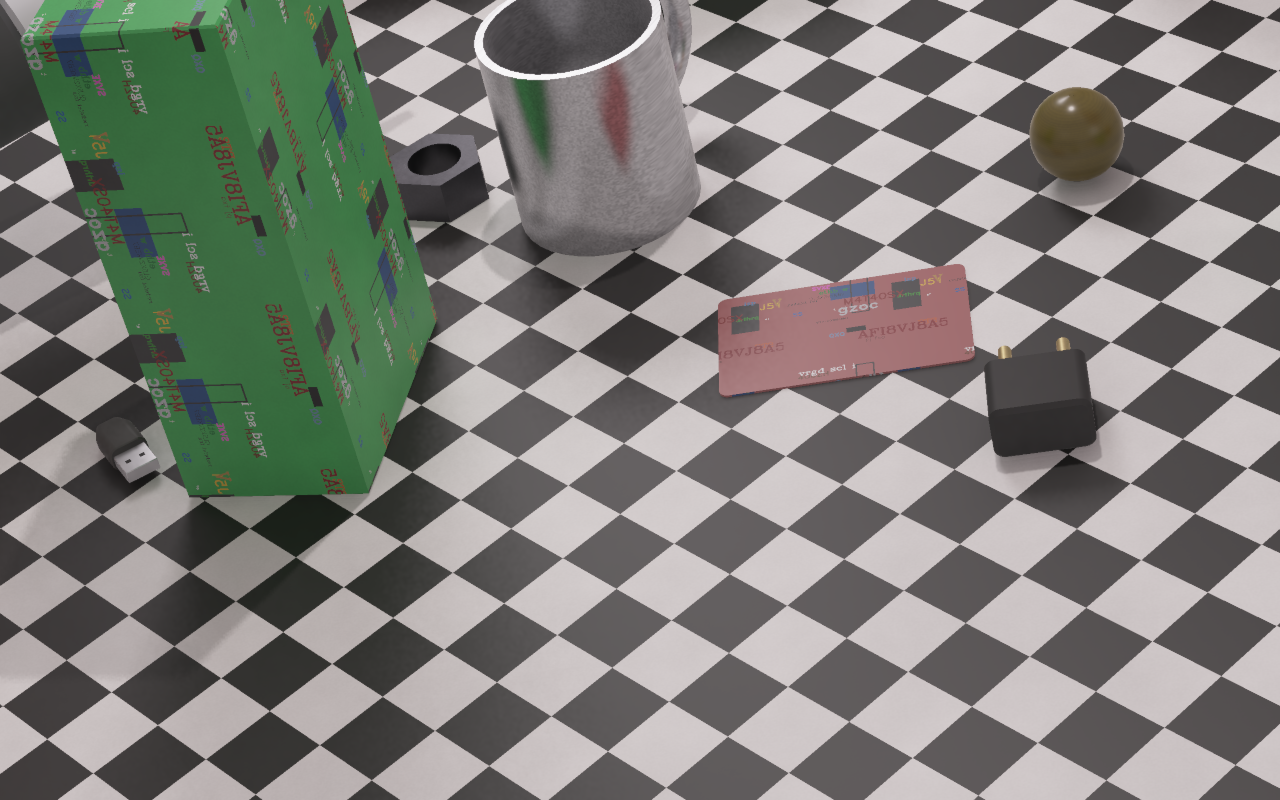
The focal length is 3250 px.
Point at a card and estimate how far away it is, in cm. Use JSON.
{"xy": [844, 330], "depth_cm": 109.7}
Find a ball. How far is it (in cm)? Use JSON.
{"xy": [1076, 134], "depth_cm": 111.6}
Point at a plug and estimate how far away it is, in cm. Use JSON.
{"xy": [126, 448], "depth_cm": 111.4}
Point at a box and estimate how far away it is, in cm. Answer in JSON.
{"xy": [243, 230], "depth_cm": 101.6}
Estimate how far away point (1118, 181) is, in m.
1.134
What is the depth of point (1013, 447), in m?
1.025
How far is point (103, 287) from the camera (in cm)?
120.9
